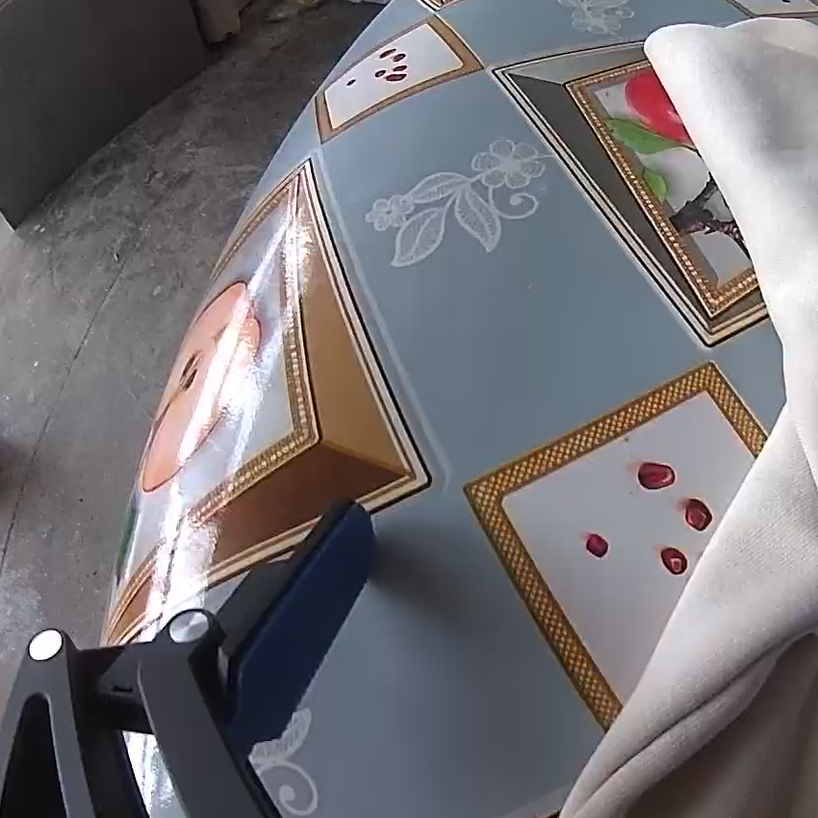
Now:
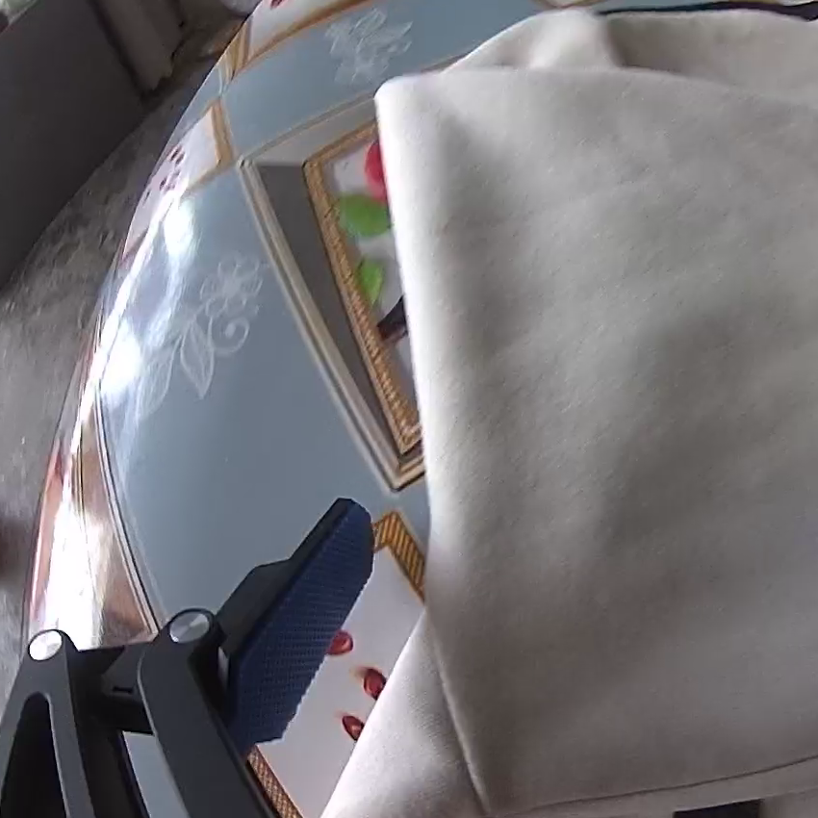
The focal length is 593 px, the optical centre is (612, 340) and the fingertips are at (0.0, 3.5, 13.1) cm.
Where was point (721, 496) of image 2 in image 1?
out of view
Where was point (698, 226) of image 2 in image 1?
out of view
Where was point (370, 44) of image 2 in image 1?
[595, 5]
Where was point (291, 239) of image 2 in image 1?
[566, 139]
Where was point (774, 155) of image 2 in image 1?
out of view
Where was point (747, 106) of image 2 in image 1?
out of view
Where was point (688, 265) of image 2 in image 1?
out of view
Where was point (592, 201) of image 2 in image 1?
out of view
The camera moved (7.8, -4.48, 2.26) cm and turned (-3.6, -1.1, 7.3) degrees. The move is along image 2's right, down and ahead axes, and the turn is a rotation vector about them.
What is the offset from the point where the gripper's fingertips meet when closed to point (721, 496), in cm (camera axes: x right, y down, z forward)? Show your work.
In image 1: out of view, so can't triangulate
Depth: about 11.0 cm
Right of the camera = (x - centre x) * depth / focal length = (721 - 612) * 11.0 / 593 = 2.0 cm
Down from the camera = (y - centre y) * depth / focal length = (496 - 340) * 11.0 / 593 = 2.9 cm
Offset = (right, down, depth) - fingertips = (2.0, 2.9, 11.0) - (0.0, 3.5, 13.1) = (2.0, -0.6, -2.1) cm
Between the fingers? maybe
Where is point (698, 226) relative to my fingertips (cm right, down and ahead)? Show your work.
In image 1: out of view, so can't triangulate
Depth: about 14.7 cm
Right of the camera = (x - centre x) * depth / focal length = (698 - 612) * 14.7 / 593 = 2.1 cm
Down from the camera = (y - centre y) * depth / focal length = (226 - 340) * 14.7 / 593 = -2.8 cm
Offset = (right, down, depth) - fingertips = (2.1, -2.8, 14.7) - (0.0, 3.5, 13.1) = (2.1, -6.3, 1.6) cm
Between the fingers? no
